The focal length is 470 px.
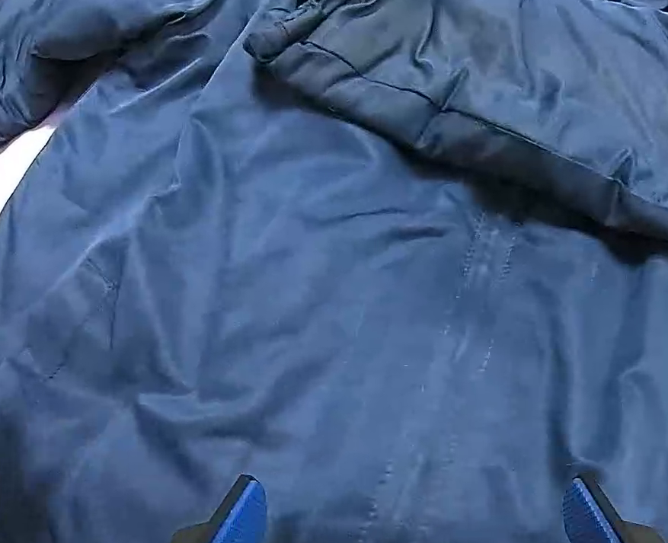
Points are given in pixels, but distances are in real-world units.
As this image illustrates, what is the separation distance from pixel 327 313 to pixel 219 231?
2.48 inches

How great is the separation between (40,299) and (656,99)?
314 millimetres

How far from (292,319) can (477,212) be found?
3.38 inches

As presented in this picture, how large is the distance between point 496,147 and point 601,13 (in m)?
0.15

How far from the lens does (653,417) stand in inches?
5.30

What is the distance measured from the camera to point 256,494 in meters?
0.10

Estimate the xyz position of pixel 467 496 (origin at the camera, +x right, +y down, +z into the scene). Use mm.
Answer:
(44, 75, 141)

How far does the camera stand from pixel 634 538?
6.7cm

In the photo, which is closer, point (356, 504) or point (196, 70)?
point (356, 504)

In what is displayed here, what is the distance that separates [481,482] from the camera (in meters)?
0.14

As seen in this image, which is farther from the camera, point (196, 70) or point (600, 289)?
point (196, 70)

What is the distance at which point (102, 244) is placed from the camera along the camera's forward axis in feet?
0.69

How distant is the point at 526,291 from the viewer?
166mm

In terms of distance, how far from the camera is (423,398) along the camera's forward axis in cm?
16.3

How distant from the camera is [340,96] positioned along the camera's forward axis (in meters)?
0.20

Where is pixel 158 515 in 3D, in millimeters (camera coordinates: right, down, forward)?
(-70, 88, 152)

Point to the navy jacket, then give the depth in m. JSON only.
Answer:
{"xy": [414, 357], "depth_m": 0.167}

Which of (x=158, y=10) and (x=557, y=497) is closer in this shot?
(x=557, y=497)
